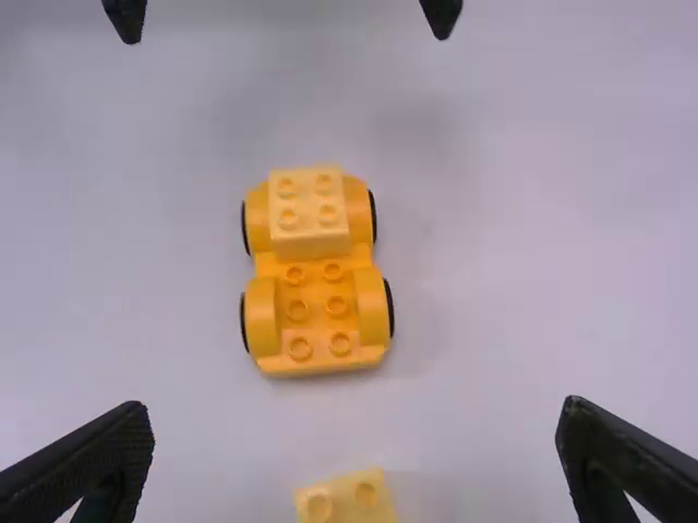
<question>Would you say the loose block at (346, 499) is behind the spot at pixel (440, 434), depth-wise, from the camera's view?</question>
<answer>no</answer>
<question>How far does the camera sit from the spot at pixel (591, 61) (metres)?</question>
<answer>0.288</answer>
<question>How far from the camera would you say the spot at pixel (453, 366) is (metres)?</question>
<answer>0.186</answer>
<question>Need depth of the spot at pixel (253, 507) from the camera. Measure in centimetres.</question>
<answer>16.0</answer>
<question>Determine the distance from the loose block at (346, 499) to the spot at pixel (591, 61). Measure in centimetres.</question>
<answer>30.9</answer>
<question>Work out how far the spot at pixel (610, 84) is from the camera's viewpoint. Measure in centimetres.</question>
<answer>27.6</answer>
